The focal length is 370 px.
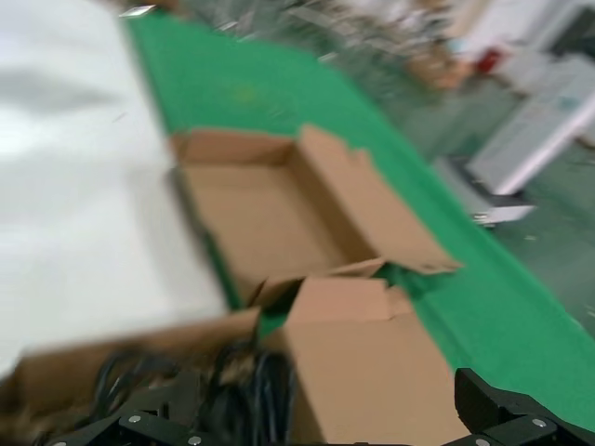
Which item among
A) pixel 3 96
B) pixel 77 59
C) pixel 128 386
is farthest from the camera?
pixel 77 59

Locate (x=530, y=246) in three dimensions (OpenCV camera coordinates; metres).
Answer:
(1.773, 0.166, 2.772)

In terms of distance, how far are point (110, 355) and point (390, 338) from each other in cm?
30.0

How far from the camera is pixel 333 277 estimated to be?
0.393 m

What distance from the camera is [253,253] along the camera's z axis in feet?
1.456

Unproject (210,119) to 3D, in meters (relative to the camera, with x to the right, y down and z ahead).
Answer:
(-0.149, -0.177, 0.608)

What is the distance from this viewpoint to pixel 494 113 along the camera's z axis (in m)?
5.206

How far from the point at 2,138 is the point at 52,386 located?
12.43 inches

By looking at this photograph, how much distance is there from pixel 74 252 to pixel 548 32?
24.200 feet

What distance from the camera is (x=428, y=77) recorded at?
16.465 ft

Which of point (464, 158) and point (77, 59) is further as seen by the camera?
point (464, 158)

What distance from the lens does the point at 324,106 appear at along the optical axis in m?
0.853

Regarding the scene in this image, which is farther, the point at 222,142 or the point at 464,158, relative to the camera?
the point at 464,158

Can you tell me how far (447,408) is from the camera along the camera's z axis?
0.396 m

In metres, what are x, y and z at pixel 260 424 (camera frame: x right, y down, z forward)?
(-0.029, 0.151, 0.274)

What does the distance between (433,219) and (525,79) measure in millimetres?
6869

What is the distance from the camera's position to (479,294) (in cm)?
58.4

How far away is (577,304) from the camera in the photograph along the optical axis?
245.0 cm

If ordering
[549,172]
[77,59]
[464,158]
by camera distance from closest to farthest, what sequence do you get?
[77,59] < [464,158] < [549,172]

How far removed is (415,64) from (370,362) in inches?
214.30

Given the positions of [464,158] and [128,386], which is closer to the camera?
[128,386]

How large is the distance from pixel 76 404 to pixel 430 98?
5025mm

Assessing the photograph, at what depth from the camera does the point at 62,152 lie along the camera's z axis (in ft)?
1.422
